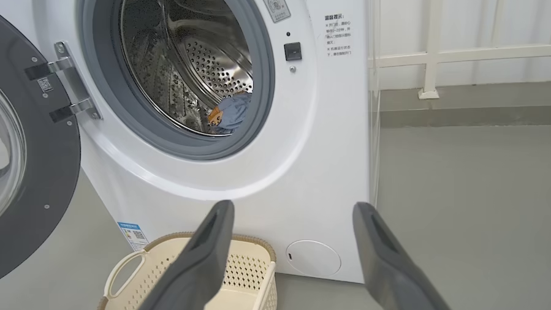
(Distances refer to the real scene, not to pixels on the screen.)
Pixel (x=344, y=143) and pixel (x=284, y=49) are 15.4 centimeters apart.
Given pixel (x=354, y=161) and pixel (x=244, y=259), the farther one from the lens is pixel (x=244, y=259).
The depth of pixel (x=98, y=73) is 51.3 centimeters.
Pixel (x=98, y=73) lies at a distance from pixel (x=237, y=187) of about 30.7 centimeters.
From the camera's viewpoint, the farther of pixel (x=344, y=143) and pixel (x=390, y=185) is pixel (x=390, y=185).
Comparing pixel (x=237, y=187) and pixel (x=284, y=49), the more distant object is pixel (x=237, y=187).
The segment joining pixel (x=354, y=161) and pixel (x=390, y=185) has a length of 45.5 centimeters.
